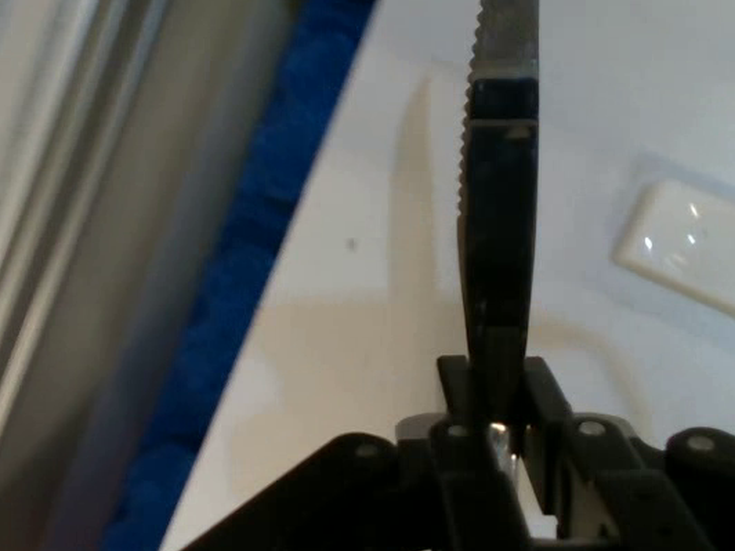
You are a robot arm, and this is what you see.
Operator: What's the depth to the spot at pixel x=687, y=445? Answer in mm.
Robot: 138
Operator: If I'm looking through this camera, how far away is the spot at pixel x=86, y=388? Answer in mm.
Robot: 684
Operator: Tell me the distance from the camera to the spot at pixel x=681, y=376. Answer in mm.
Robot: 297
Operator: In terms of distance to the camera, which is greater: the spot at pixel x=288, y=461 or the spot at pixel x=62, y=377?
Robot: spot at pixel x=62, y=377
